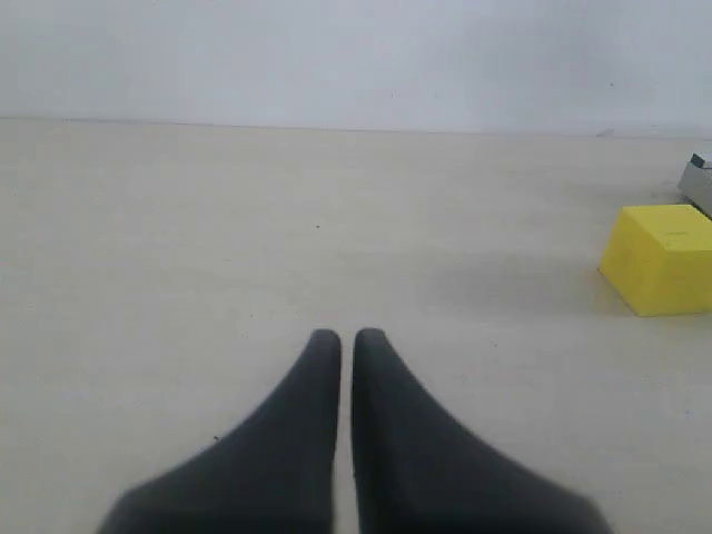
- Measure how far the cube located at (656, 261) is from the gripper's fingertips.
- 35.2 centimeters
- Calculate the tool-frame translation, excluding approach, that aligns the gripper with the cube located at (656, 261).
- right by 21.6 centimeters; down by 8.1 centimeters
